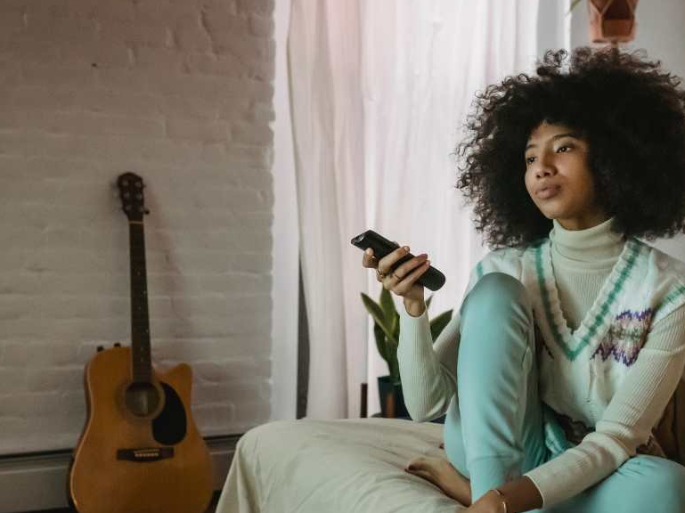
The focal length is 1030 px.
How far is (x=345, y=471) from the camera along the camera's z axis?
1954mm

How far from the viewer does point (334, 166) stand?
11.5 ft

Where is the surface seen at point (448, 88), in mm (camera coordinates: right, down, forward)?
(384, -608, 3748)

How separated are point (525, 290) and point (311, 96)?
1.85 metres

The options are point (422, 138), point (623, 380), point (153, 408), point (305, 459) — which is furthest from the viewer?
point (422, 138)

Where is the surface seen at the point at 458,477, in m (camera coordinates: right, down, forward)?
(0.21, 0.39, 1.84)

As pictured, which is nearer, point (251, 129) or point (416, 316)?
point (416, 316)

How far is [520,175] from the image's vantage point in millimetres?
2052

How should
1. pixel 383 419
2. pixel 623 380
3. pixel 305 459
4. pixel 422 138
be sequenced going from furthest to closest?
pixel 422 138 → pixel 383 419 → pixel 305 459 → pixel 623 380

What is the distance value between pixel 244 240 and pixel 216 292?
8.0 inches

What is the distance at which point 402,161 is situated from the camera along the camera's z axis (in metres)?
3.66

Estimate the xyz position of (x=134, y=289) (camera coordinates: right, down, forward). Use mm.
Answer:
(-650, 105, 3222)

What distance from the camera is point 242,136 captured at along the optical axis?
3526mm

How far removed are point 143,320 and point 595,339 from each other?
178 cm

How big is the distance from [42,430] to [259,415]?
0.75 meters

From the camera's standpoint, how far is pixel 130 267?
3.26 metres

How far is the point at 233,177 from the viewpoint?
3.52 metres

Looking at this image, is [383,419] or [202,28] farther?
[202,28]

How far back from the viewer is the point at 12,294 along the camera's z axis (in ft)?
10.5

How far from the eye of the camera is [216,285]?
11.5ft

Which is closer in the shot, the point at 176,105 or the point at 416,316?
the point at 416,316

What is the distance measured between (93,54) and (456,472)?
2033 millimetres

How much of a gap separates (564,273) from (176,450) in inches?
64.3
